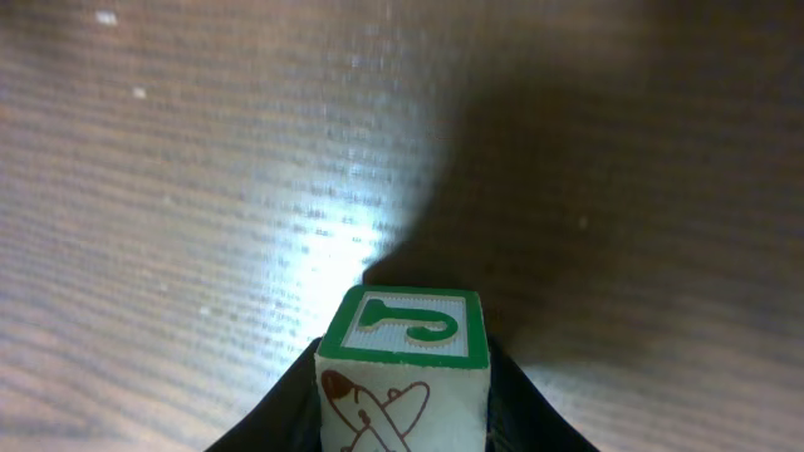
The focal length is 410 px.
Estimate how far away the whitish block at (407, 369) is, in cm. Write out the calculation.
Physical size ~ 3.0 cm
Edge pixels: (317, 369), (489, 369)
Size in the image = 489 - 317 = 172 px
Distance from the camera = focal length * physical size / size in the image = 410 * 3.0 / 172 = 7.2 cm
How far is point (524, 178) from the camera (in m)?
0.082
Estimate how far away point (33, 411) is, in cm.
13.6
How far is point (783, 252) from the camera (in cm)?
7.6
